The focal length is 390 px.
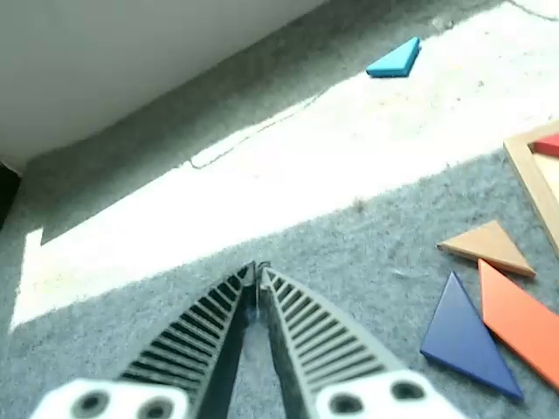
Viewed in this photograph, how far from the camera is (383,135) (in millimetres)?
295

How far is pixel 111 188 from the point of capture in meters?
0.46

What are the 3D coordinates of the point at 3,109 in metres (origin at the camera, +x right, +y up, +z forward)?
(-0.353, 0.127, 0.505)

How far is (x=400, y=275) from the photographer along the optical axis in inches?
9.36

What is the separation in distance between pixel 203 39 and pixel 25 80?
0.729ft

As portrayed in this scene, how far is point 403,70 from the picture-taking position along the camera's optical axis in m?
0.31

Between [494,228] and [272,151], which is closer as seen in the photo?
[494,228]

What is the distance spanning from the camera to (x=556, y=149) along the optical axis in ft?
0.73

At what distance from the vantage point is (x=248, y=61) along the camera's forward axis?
1.466 ft

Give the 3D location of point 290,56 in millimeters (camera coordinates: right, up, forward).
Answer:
(11, 157, 408)

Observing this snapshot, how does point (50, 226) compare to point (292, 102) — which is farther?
point (50, 226)

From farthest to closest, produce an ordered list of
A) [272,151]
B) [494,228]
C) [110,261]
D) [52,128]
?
[52,128] > [110,261] > [272,151] > [494,228]

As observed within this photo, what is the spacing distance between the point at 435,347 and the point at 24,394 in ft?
1.17

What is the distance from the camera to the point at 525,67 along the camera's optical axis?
264 millimetres

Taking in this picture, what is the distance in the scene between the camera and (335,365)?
83mm

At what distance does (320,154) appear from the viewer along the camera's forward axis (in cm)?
31.8

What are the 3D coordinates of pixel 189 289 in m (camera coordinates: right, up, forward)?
(-0.072, -0.065, 0.317)

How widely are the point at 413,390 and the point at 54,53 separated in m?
0.52

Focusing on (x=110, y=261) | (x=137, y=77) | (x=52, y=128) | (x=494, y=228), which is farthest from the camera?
(x=52, y=128)

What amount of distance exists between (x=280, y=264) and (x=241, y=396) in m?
0.09

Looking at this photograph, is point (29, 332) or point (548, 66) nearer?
point (548, 66)

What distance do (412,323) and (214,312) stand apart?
0.15 meters

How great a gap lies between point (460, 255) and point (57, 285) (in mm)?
389
